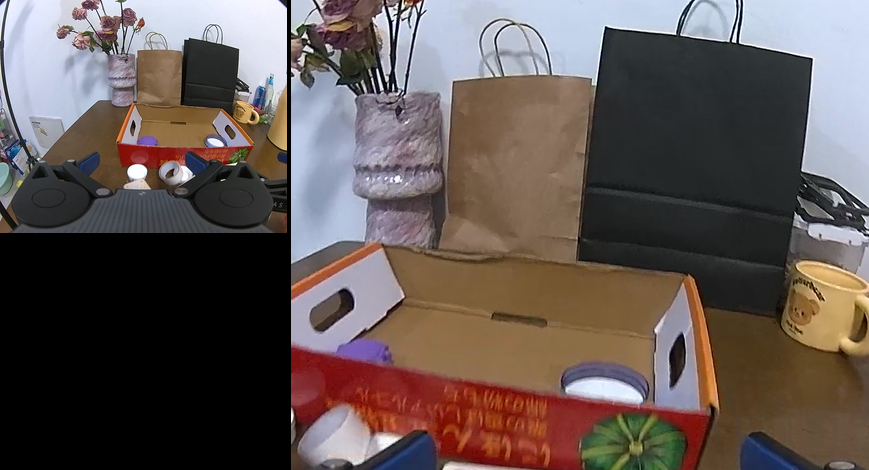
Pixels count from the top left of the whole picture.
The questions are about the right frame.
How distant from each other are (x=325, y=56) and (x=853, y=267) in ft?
2.540

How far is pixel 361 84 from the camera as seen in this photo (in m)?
0.592

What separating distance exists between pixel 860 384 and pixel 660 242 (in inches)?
11.02

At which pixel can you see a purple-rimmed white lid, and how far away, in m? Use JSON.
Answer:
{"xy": [605, 383], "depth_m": 0.347}

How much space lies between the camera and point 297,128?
734 millimetres

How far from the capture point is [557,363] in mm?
391

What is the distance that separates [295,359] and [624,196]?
0.398 m

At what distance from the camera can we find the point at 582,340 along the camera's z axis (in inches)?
17.03

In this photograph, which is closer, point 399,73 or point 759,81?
point 759,81

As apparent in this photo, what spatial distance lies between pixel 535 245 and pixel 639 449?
406mm

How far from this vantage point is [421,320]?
0.450m

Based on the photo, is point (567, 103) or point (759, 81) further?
point (567, 103)

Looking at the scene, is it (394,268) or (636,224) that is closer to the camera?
(394,268)

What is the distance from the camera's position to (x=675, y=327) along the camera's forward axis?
383 millimetres

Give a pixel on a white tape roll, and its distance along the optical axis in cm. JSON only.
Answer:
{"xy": [335, 437], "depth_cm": 21.4}

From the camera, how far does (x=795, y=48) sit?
1.869ft

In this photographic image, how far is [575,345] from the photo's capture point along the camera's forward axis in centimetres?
42.4

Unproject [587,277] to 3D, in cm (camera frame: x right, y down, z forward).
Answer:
(0.7, 4.1, 44.7)

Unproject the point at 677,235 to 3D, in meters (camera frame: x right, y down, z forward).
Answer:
(0.115, 0.000, 0.546)

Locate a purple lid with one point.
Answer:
[364,351]

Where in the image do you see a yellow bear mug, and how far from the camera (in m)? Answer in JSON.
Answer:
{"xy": [832, 314], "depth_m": 0.445}
